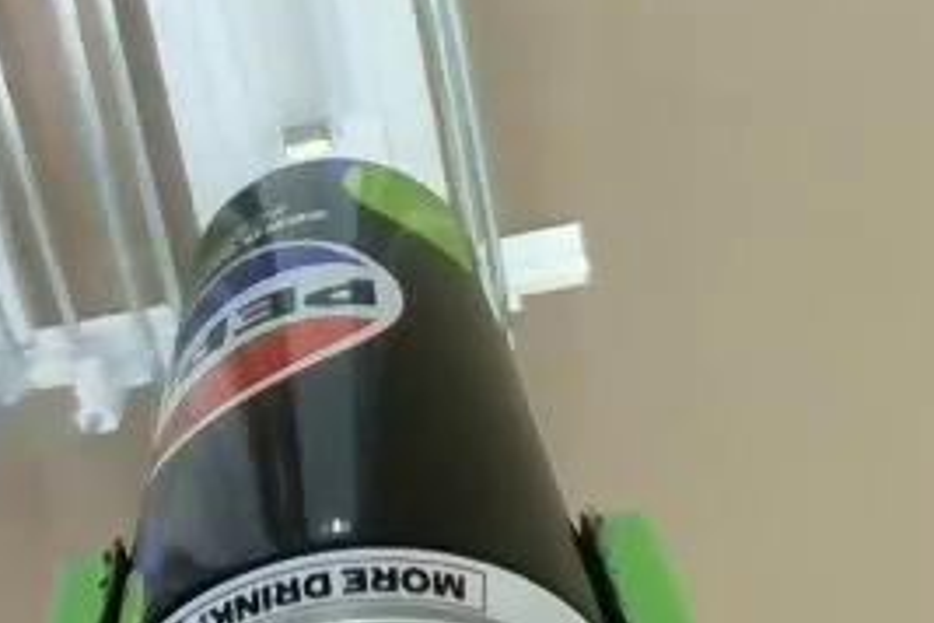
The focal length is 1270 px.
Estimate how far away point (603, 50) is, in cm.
32.3
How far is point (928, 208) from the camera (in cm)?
33.7
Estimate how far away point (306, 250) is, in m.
0.17
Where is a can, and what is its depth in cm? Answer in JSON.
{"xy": [358, 537], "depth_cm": 11.2}
